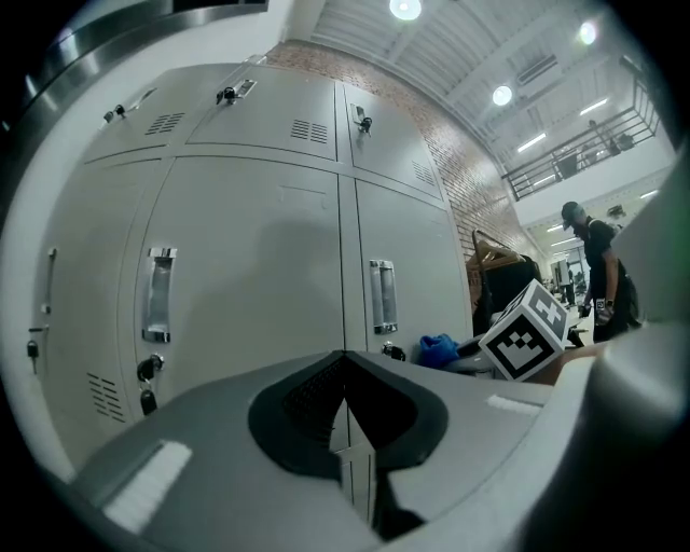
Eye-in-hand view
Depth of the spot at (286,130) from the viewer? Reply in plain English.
Roughly 22.5 centimetres from the viewpoint.
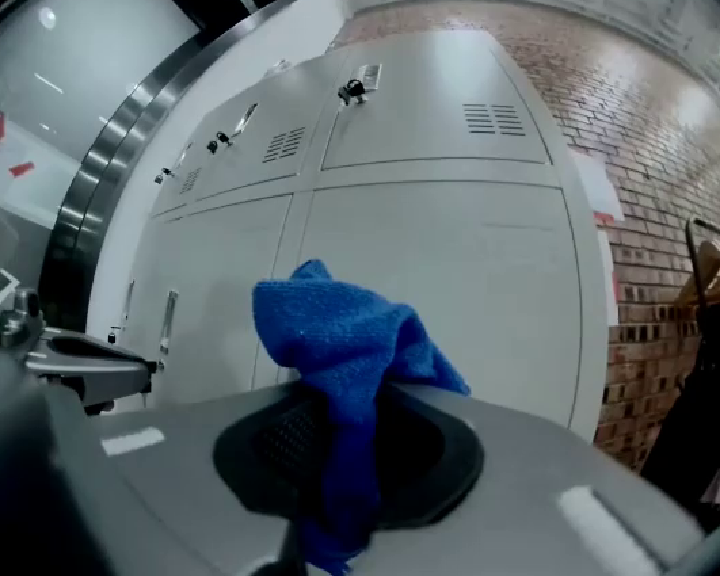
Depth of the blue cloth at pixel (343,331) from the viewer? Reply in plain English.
Roughly 8.0 centimetres from the viewpoint.
